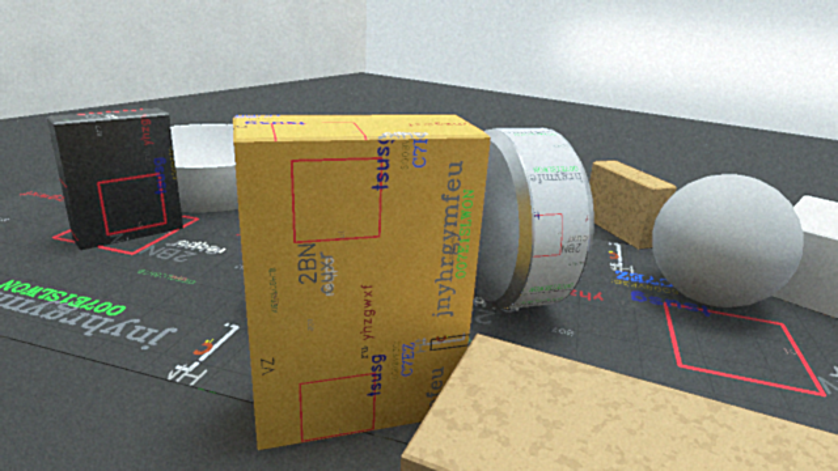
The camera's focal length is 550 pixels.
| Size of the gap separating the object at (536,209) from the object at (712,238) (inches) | 2.2 |
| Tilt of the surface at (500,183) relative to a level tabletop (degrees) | 90 |
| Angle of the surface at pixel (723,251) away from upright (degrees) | 12 |
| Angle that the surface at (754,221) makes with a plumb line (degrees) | 39 |
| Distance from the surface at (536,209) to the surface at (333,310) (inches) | 3.9 |
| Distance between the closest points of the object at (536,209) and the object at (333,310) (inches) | 1.5 |
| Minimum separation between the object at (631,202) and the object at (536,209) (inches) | 3.5 |
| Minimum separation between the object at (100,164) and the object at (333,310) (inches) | 6.5 |
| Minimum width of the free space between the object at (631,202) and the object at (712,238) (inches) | 1.1 |
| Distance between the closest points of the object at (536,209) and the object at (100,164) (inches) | 6.4 |
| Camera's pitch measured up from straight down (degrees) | 66 |
